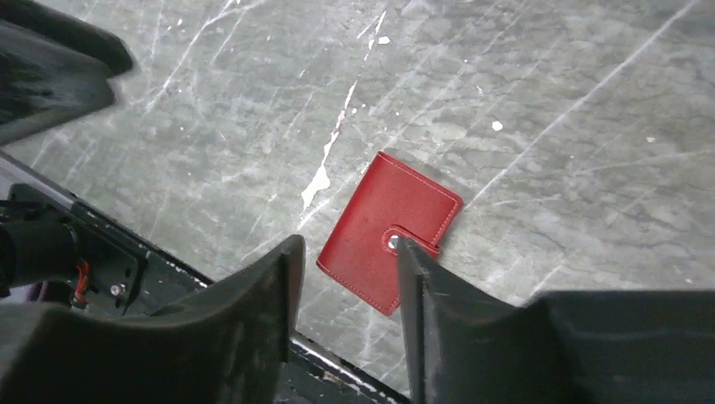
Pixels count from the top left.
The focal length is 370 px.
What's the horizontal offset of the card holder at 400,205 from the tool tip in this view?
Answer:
3.3 cm right
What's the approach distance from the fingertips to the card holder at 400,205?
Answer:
~9.2 cm
